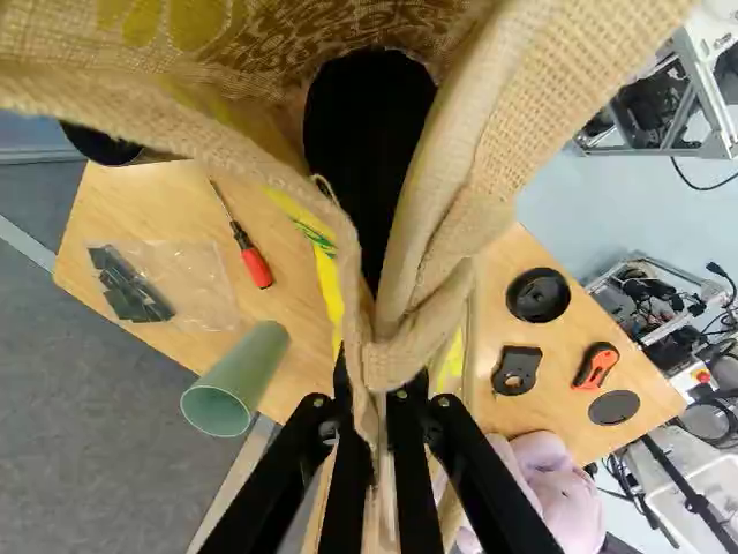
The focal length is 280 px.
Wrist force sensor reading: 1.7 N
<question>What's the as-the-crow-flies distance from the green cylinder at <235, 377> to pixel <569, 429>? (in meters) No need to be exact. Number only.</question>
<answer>0.63</answer>
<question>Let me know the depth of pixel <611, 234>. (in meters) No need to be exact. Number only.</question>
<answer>1.06</answer>
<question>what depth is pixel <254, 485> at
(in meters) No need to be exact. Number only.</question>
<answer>0.09</answer>
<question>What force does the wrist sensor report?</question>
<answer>The wrist force sensor reports 1.7 N.</answer>
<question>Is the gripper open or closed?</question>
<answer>The gripper looks closed, with its fingers pinching the fabric.</answer>
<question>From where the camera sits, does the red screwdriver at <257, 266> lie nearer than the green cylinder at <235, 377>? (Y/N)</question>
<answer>N</answer>
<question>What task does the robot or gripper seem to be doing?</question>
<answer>Holding or lifting a burlap bag</answer>
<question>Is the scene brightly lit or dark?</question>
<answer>The scene is brightly lit overall, though the inside of the bag is very dark.</answer>
